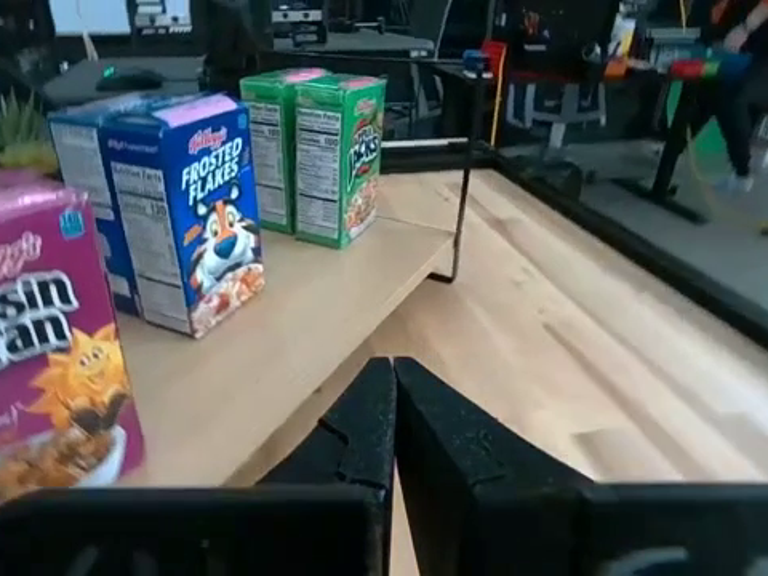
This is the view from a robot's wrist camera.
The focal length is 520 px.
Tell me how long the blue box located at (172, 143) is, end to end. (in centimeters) 13.1cm
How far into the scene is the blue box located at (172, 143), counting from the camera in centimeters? 25.5cm
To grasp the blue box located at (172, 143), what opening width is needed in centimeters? 8.0cm
